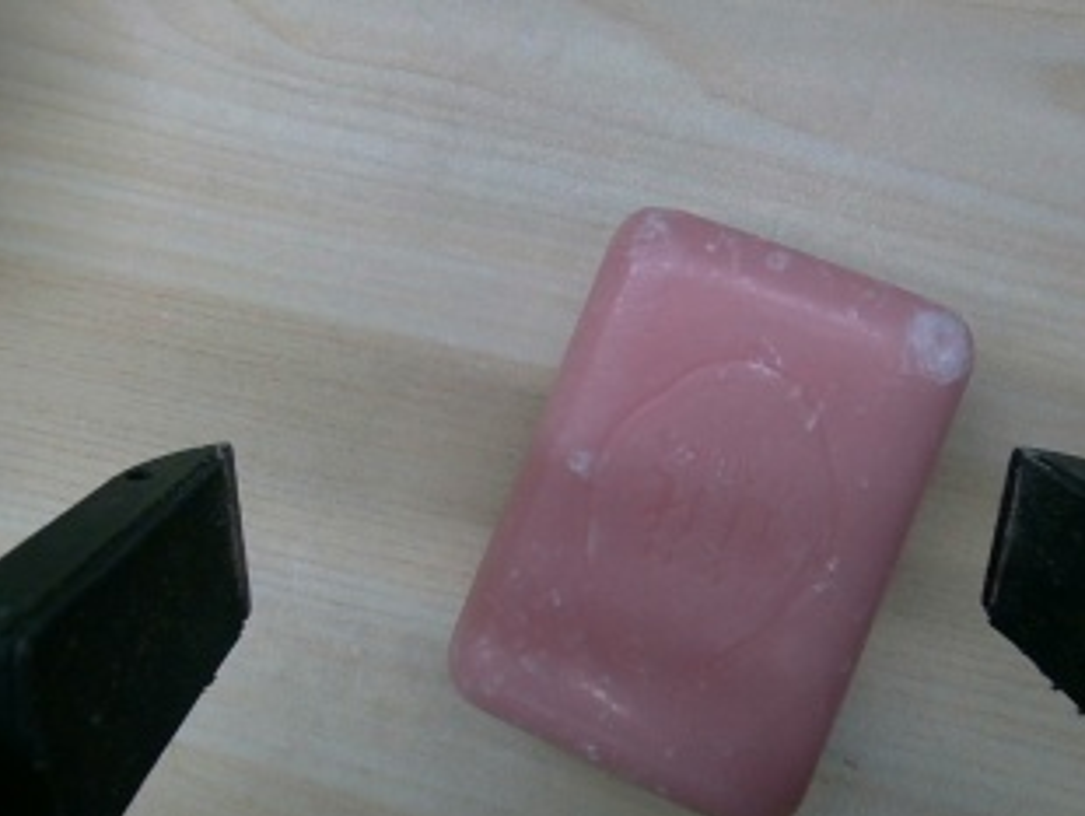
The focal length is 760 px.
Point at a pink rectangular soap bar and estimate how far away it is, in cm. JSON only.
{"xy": [715, 516], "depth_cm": 10.2}
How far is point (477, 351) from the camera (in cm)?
13.9
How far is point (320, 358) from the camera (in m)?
0.143
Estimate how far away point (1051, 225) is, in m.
0.128
